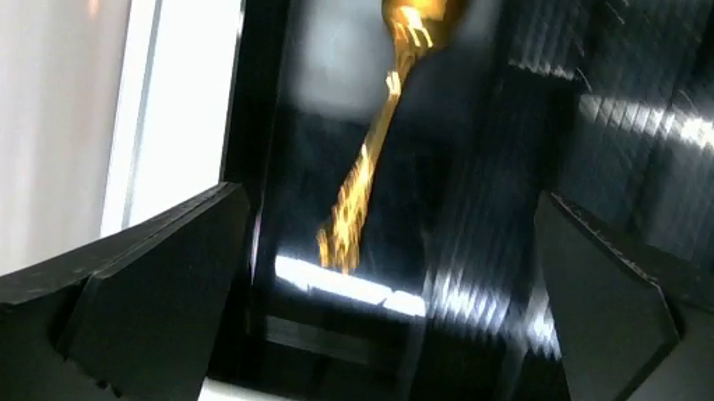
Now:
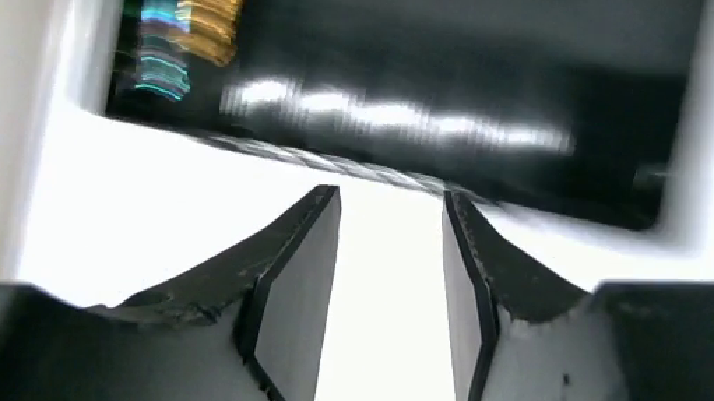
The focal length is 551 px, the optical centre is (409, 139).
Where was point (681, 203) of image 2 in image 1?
out of view
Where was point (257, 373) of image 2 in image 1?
on the gripper
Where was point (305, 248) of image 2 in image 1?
on the gripper
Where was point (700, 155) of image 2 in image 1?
out of view
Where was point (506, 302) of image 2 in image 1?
on the gripper
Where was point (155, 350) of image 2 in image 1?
on the gripper
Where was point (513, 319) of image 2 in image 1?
on the gripper
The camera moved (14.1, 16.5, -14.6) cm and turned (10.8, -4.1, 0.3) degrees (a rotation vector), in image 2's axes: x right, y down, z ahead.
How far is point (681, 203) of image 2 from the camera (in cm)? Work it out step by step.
Match in image 1: out of view, so can't triangulate
Estimated depth ≈ 34.1 cm
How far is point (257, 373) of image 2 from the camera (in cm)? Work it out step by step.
Match in image 1: it moves with the camera, so can't triangulate
Estimated depth ≈ 7.8 cm
